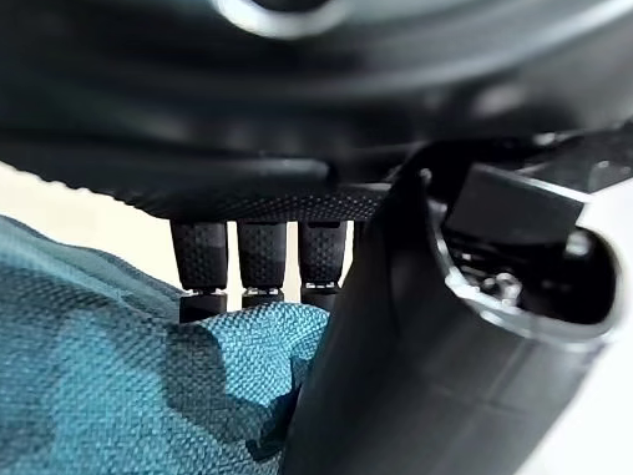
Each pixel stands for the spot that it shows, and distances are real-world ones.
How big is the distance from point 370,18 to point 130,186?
4.9 centimetres

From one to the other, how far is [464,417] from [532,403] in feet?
0.034

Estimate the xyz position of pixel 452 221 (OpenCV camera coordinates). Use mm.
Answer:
(23, -3, 64)

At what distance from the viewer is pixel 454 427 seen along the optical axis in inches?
2.45

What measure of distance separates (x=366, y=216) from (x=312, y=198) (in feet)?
0.056

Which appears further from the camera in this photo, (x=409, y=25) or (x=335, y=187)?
(x=335, y=187)

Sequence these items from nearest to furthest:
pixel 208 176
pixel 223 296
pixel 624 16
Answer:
pixel 624 16 → pixel 208 176 → pixel 223 296

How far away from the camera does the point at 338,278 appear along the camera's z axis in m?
0.134

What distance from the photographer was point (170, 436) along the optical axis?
0.079 meters

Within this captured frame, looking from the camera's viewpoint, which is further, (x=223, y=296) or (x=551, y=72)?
(x=223, y=296)

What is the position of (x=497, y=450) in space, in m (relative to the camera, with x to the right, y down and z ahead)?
(0.031, 0.037, 0.064)

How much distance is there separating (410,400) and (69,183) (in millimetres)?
69

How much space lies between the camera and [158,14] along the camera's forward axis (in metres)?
0.049

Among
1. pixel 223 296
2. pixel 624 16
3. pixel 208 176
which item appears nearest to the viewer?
pixel 624 16

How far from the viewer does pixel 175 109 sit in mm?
57

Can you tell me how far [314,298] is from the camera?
13.1cm

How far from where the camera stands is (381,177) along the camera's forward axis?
0.071 metres

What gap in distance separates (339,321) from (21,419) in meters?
0.081

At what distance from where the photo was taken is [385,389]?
0.215 feet

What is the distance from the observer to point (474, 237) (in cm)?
6.5

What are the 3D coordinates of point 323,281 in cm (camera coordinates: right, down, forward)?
(0.2, 1.6, 13.4)

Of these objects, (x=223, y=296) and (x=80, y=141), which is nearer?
(x=80, y=141)
